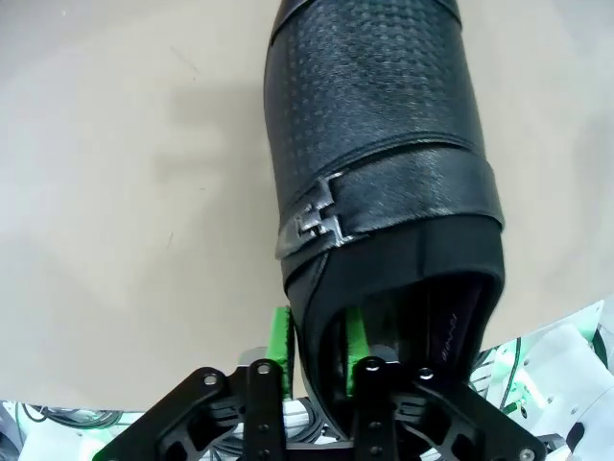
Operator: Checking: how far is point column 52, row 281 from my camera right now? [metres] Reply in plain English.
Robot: Roughly 0.182 m from the viewpoint.
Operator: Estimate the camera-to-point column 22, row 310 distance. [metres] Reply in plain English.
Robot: Close to 0.187 m.
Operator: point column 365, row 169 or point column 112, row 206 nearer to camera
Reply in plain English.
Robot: The closer one is point column 365, row 169.
